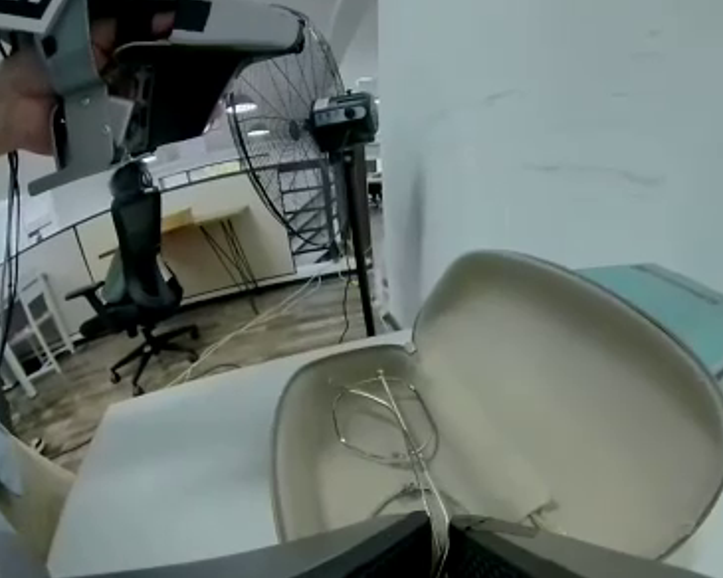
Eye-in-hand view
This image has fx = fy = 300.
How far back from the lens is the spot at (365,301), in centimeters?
The camera is 119.6 cm from the spot at (365,301).

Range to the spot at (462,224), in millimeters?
The camera is 795 mm from the spot at (462,224).

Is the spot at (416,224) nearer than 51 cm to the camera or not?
no

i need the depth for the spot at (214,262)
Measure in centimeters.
Depth: 253.1 cm.

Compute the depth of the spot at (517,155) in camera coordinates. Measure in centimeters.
Looks like 53.6 cm.

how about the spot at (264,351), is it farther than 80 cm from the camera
yes

